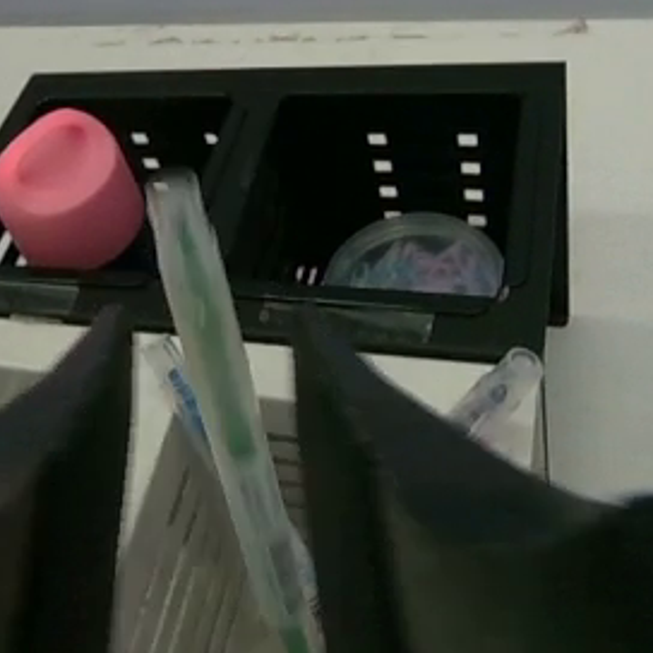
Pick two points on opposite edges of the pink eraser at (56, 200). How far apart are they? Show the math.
Physical size ≈ 4.2 cm
Edge pixels: (6, 232), (126, 156)
Size in the image = √((126 − 6)² + (232 − 156)²) = 142 px
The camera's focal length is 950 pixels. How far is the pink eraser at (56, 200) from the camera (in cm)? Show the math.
Distance = focal length × physical size ÷ size in the image = 950 × 4.2 ÷ 142 = 28.1 cm
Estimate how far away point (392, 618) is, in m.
0.06
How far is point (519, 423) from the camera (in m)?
0.20
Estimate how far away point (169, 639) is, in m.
0.22
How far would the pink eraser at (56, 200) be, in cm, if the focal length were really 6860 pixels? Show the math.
Distance = focal length × physical size ÷ size in the image = 6860 × 4.2 ÷ 142 = 202.9 cm
